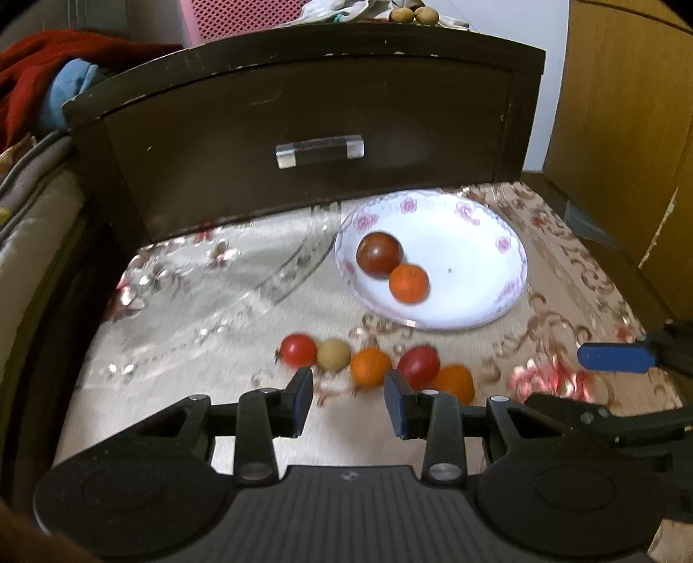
Along the camera's viewing axis, the floral plate at (485, 242) is 0.31 m out.
The direct distance between the flowered cloth at (182, 311) and the small orange at (409, 283) works out to 0.21 m.
The small orange at (409, 283) lies at roughly 0.26 m from the camera.
The dark tomato at (379, 254) and the spot at (411, 456) sit about 0.16 m from each other.
Relative to the camera, the spot at (171, 218) sits at a depth of 0.33 m.
Looking through the camera, the flowered cloth at (182, 311) is about 0.29 m away.
The 3D distance between the floral plate at (485, 242) and the spot at (606, 385) comes to 0.19 m.
The distance between the lens and the dark tomato at (379, 254) is 0.27 m.
